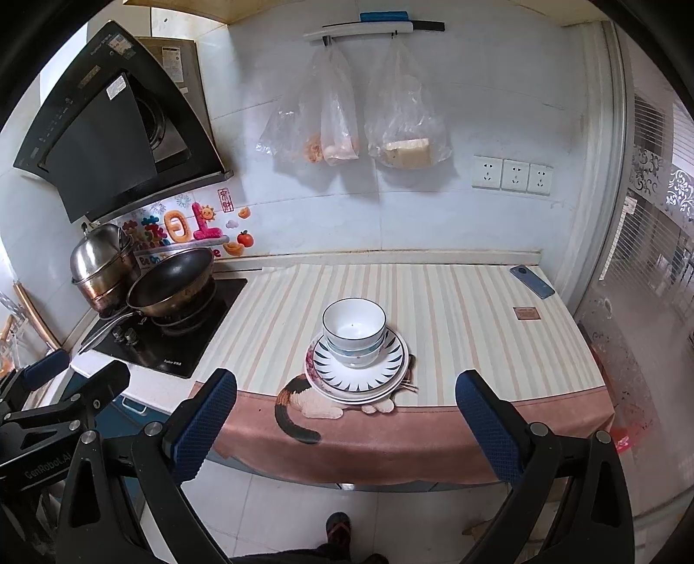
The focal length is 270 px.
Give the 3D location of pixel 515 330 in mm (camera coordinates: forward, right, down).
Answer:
(554, 415, 89)

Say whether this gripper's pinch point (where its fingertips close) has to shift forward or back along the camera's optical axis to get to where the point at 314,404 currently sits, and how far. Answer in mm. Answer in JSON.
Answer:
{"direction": "forward", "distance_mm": 355}

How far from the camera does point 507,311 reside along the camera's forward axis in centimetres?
60.5

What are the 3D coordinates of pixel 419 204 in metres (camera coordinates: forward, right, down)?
(0.701, 0.209, -0.250)

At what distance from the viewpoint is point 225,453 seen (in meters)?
0.545

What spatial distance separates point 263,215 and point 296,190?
0.141 meters

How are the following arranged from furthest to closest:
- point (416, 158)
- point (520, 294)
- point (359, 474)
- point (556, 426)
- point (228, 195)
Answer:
point (228, 195)
point (520, 294)
point (416, 158)
point (359, 474)
point (556, 426)

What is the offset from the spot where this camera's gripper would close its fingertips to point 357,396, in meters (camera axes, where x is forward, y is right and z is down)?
(0.335, 0.022, 0.150)

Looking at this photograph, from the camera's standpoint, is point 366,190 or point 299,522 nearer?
point 366,190

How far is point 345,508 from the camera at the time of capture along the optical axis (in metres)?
0.866

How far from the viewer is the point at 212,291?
2.392 feet

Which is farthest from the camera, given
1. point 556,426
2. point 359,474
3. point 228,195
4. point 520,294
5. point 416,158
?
point 228,195

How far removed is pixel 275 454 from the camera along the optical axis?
46.7 cm

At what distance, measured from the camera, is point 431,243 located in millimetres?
776

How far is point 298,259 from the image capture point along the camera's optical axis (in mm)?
861

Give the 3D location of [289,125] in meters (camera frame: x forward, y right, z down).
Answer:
(0.530, -0.128, -0.394)

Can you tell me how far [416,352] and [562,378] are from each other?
1.173ft

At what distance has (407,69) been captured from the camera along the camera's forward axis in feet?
1.422

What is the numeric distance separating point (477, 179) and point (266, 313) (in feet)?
2.262

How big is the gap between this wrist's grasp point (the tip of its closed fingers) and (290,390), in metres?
0.431

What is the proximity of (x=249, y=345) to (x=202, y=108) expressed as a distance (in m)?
0.673

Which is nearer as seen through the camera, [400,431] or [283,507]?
[400,431]

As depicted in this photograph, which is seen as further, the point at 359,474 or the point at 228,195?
the point at 228,195

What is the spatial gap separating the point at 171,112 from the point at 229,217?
0.411 metres

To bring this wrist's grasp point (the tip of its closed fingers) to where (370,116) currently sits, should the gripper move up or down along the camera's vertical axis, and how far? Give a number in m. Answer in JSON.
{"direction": "up", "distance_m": 0.452}

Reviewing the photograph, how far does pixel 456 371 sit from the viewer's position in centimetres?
50.3

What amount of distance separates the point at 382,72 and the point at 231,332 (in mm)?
760
